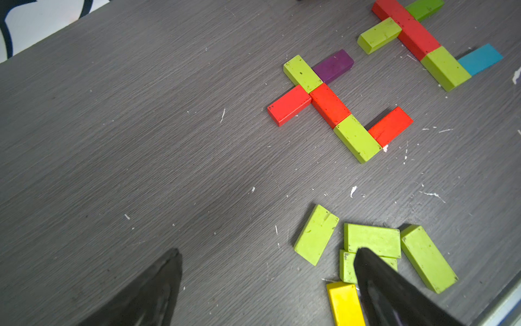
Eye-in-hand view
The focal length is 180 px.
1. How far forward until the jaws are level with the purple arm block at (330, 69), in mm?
236 mm
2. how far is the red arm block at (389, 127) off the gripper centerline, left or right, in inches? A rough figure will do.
7 in to the right
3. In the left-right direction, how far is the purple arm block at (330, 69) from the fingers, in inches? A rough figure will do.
4 in to the right
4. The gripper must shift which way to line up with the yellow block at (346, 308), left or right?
right
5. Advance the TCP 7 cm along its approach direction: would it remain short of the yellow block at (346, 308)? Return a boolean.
false
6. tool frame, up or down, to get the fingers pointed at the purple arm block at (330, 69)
up
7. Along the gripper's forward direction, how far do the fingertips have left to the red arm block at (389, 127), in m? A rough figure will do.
0.17 m
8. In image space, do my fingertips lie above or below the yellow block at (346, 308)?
above
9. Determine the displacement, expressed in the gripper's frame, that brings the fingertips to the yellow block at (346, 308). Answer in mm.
88 mm to the right, 139 mm down, 44 mm forward
